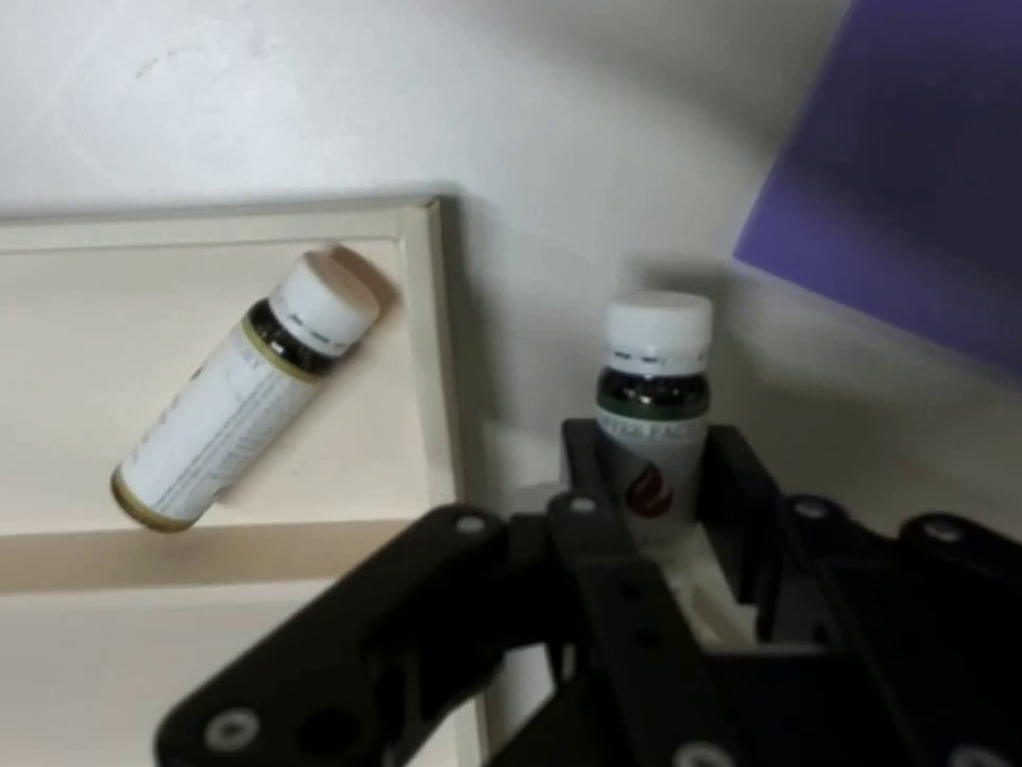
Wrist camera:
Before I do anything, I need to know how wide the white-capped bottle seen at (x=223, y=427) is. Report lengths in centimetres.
2.4 centimetres
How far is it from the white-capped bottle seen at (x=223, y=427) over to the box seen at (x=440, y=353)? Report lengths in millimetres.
53 millimetres
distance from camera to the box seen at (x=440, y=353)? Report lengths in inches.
6.9 inches
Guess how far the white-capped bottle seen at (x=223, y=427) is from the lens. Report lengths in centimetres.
17.9 centimetres
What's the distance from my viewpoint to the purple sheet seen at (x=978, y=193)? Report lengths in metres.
0.182 metres
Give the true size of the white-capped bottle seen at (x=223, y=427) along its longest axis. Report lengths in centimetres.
8.3 centimetres
